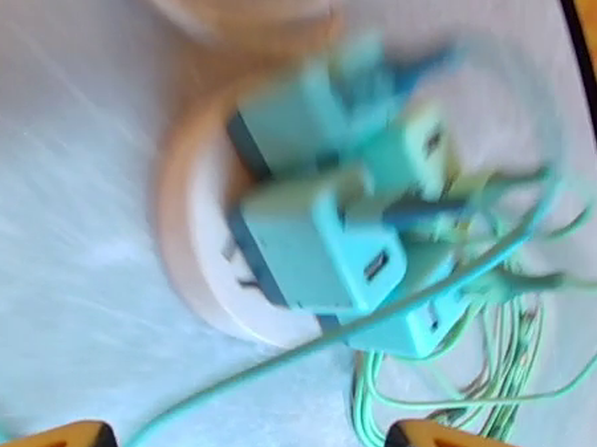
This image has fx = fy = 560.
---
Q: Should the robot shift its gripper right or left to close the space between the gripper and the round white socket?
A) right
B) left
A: B
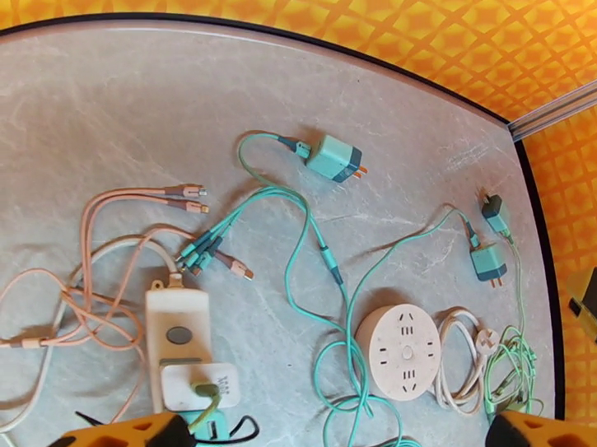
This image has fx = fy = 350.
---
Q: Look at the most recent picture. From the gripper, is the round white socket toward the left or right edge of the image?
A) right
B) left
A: A
